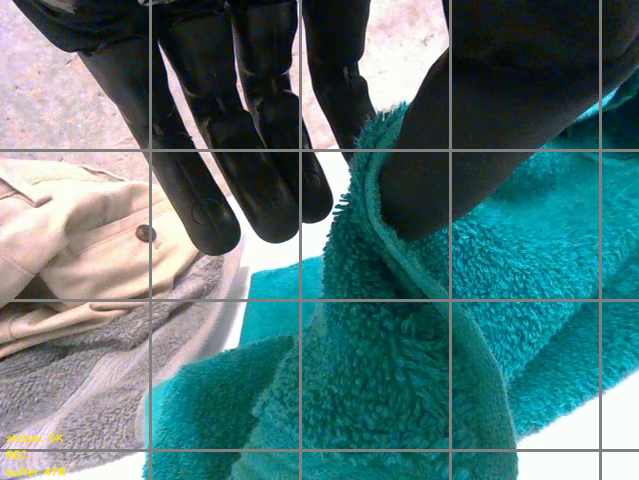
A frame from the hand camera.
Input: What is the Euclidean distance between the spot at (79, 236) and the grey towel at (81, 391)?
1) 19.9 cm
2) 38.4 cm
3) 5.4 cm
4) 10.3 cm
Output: 4
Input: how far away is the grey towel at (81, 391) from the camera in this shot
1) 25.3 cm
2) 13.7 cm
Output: 1
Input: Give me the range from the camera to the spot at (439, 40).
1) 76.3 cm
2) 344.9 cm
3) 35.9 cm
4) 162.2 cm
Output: 1
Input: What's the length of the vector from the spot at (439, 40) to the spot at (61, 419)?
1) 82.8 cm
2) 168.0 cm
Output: 1
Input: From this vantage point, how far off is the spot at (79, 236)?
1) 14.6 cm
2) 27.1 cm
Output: 2
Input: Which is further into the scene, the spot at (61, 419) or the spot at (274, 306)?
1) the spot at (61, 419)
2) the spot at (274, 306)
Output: 2
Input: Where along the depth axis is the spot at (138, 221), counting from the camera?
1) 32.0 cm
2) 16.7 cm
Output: 1
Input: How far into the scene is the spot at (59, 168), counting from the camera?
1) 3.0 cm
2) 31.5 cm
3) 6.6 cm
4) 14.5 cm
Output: 2
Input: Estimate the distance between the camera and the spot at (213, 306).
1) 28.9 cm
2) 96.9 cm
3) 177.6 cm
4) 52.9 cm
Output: 1
